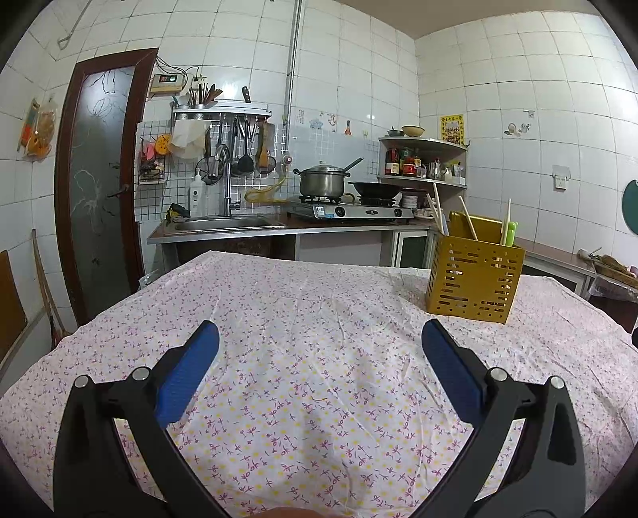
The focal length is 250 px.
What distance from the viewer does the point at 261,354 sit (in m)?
0.249

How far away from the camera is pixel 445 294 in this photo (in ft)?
1.153

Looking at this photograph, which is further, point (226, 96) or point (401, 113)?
point (401, 113)

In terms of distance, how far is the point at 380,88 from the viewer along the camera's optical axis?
1707mm

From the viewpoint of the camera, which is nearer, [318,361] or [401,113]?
[318,361]

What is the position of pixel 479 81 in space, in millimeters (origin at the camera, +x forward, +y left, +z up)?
(1328, -1342, 1448)

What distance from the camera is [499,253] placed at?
308 millimetres

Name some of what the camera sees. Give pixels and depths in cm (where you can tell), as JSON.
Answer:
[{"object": "pot", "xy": [323, 181], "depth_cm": 124.8}, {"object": "door", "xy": [98, 175]}, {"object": "sink", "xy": [227, 223]}]

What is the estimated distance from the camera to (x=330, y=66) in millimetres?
1457

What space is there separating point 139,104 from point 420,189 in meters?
2.193

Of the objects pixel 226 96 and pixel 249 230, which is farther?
pixel 226 96

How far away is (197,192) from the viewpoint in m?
1.239

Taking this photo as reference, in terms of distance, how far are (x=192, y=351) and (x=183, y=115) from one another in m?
1.439

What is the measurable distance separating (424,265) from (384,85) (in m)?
1.563

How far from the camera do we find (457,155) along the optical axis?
66.96 inches

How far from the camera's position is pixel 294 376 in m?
0.221

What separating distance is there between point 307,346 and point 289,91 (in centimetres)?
163.2

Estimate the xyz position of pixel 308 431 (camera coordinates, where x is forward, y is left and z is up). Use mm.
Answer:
(158, 8, -139)
